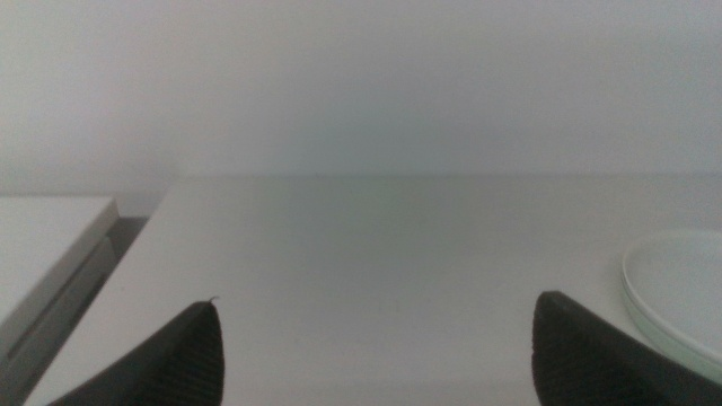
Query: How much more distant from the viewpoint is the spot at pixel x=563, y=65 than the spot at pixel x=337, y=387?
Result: Roughly 265 millimetres.
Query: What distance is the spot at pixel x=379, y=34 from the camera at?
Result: Roughly 580 millimetres.
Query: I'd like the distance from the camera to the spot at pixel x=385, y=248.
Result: Roughly 505 millimetres.
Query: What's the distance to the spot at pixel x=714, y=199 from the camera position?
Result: Roughly 623 millimetres.
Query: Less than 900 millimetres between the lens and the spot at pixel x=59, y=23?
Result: Yes.
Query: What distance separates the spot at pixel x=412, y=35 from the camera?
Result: Roughly 582 millimetres.
